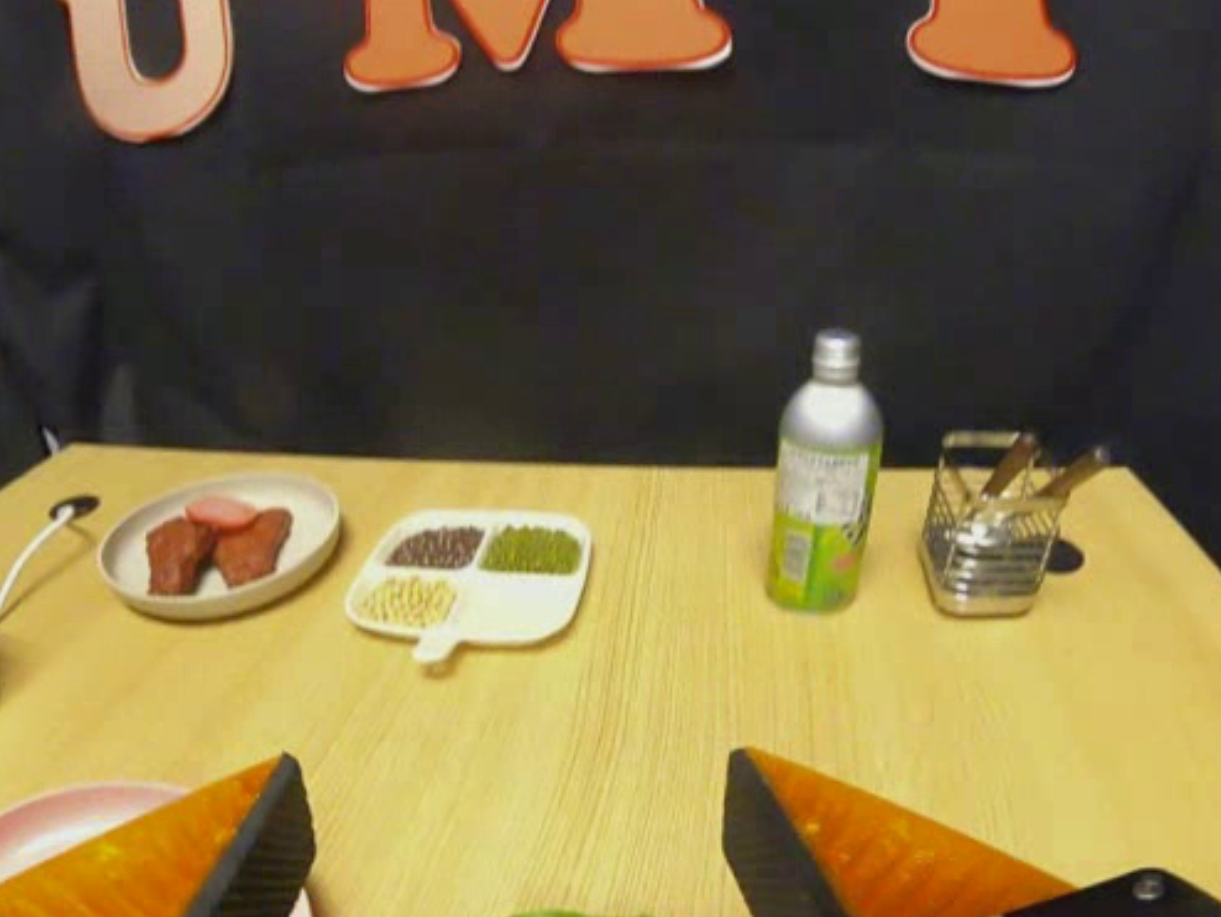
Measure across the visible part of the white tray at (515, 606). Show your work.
True span ~ 15.3 cm
Edges: (349, 587), (582, 587)
Span in pixels = 582 - 349 = 233 px
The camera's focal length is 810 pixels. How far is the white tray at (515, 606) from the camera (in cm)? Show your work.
Distance = focal length * true span / span in pixels = 810 * 15.3 / 233 = 53.2 cm
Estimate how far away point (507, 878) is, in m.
0.306
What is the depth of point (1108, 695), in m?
0.336
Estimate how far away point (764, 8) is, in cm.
57.8
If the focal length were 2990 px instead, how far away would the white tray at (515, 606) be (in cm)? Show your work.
Distance = focal length * true span / span in pixels = 2990 * 15.3 / 233 = 196.3 cm
